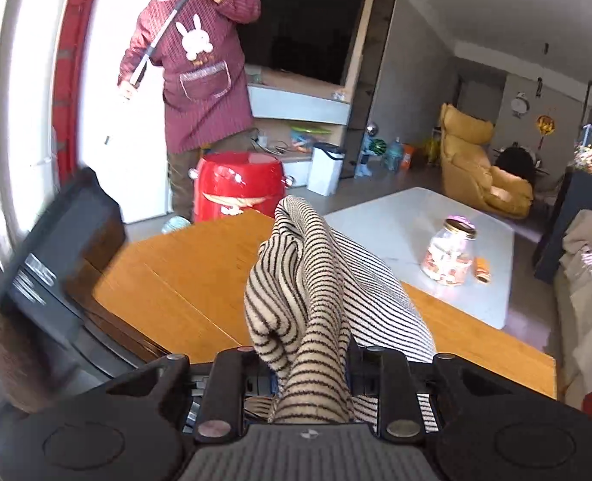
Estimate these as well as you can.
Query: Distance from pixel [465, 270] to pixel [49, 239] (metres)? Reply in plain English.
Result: The distance from pixel [49, 239] to pixel [465, 270] is 0.79 meters.
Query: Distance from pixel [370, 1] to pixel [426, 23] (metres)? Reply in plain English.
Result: The distance from pixel [426, 23] to pixel [370, 1] is 1.73 meters.
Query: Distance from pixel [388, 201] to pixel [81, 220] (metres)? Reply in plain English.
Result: The distance from pixel [81, 220] to pixel [388, 201] is 1.25 meters.
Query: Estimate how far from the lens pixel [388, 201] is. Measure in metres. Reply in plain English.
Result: As far as I can tell, pixel [388, 201] is 1.27 meters from the camera.
